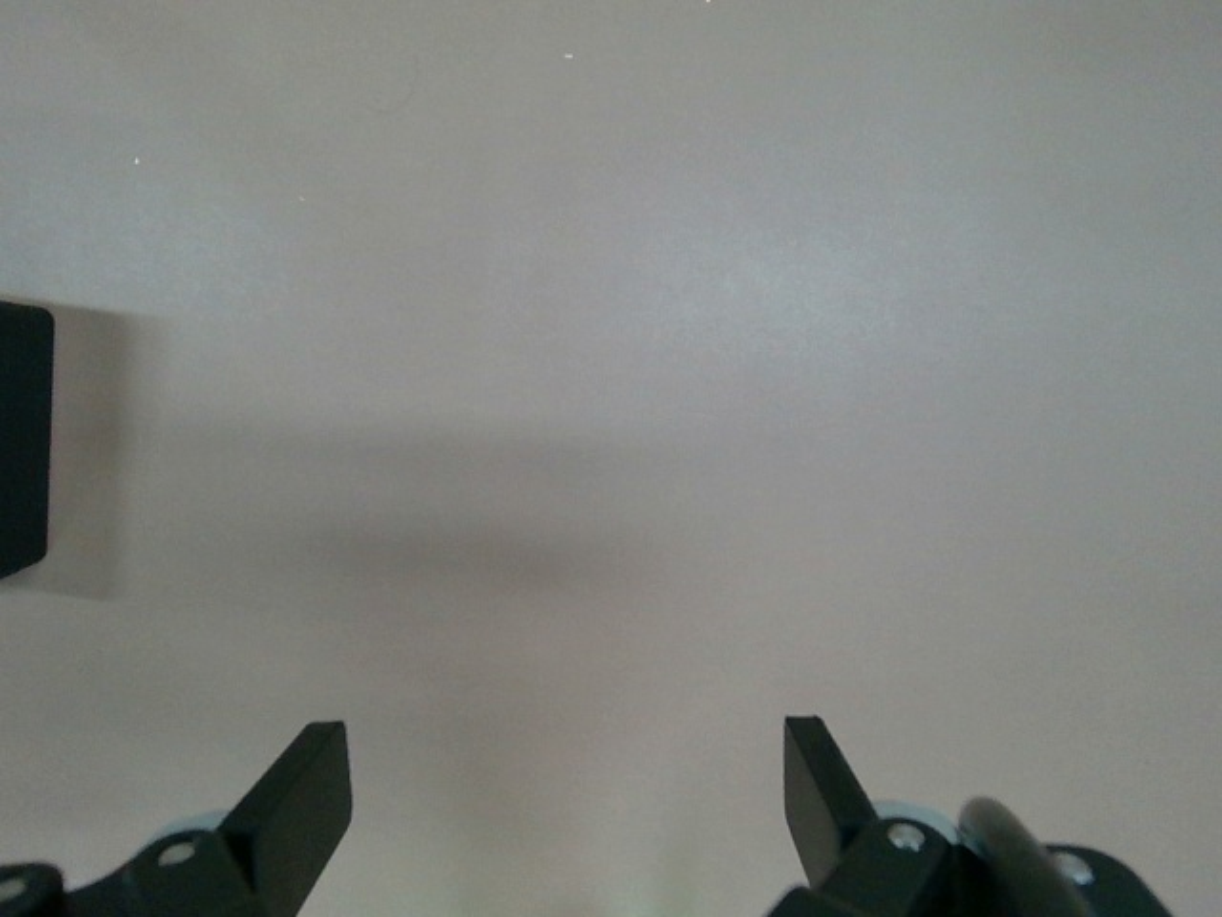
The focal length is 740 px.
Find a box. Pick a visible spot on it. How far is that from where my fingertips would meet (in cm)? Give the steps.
Where the fingertips would meet: pixel (567, 730), depth: about 16.4 cm
Box: pixel (21, 438), depth: about 59.0 cm
Forward = object depth - fingertip depth = 59.0 - 16.4 = 42.6 cm
Right of the fingertips: about -46.8 cm
Down from the fingertips: about -7.8 cm
Total distance = sqrt(forward^2 + right^2 + down^2) = sqrt(42.6^2 + (-46.8)^2 + (-7.8)^2) = 63.8 cm
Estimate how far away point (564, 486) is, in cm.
62.2
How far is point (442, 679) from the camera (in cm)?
65.4
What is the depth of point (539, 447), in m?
0.618
